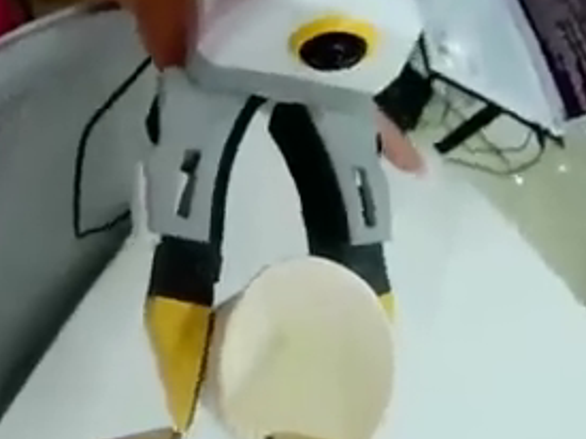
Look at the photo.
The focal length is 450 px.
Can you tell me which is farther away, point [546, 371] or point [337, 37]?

point [546, 371]

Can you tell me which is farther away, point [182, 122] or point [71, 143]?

point [71, 143]

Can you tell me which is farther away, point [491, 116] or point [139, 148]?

point [491, 116]

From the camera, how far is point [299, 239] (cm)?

45.8 centimeters

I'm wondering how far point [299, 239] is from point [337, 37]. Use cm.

33.7 centimeters

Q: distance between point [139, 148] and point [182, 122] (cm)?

21.2 centimeters

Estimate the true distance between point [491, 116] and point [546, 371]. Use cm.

47.7 centimeters

